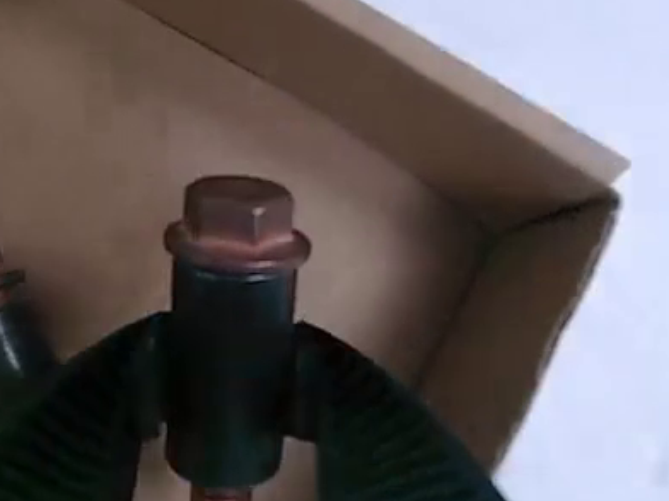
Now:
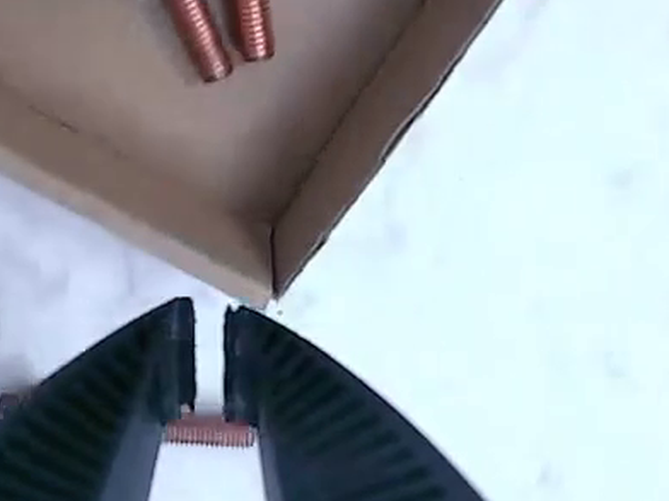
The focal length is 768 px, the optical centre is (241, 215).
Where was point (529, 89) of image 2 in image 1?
out of view
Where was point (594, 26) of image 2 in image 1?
[546, 485]
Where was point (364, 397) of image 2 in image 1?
on the gripper
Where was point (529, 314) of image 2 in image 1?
out of view
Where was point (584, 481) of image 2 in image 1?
out of view
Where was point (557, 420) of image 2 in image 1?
out of view
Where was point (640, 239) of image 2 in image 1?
out of view
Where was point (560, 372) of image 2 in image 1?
out of view
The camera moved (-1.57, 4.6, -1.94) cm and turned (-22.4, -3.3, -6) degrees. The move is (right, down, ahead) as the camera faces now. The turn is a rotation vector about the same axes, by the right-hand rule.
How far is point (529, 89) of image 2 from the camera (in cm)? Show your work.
In image 1: out of view, so can't triangulate
Estimated depth ≈ 20.0 cm
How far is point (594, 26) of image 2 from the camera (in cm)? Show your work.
In image 1: (546, 485)
Lens distortion: small
Without the rotation = (546, 485) rotated by (22.4, 3.3, 6) degrees = (564, 208)
Shift in y = 208 − 26 = 182 px
Pixels from centre = 208 − 215 = -7 px
Depth = (focal length × move down − pixels from centre × move ahead) ÷ shift = (768 × 4.6 − (-7) × (-1.94)) ÷ 182 = (3532.8 − 13.58) ÷ 182 = 3519.22 ÷ 182 = 19.3 cm
